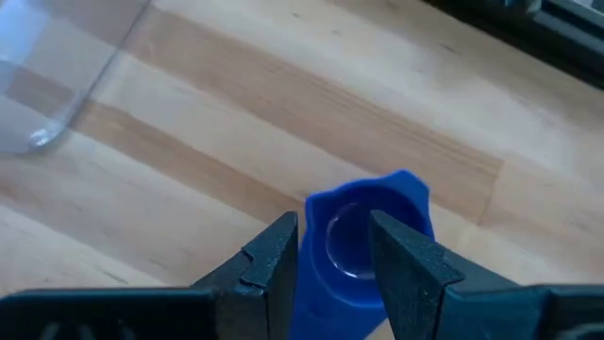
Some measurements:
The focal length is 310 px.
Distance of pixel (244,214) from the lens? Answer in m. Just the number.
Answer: 0.146
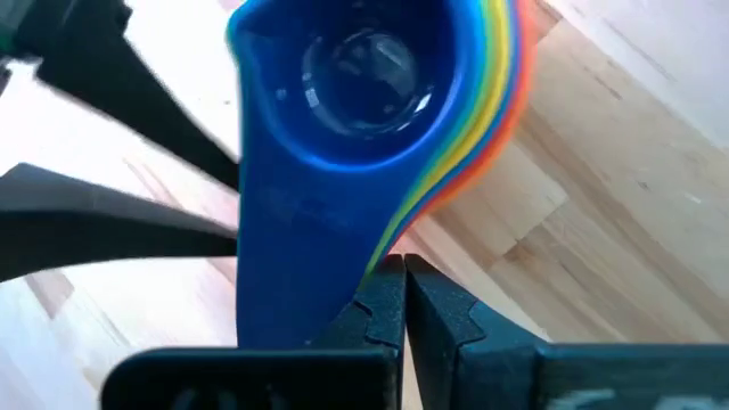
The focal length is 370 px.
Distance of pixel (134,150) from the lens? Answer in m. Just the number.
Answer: 0.196
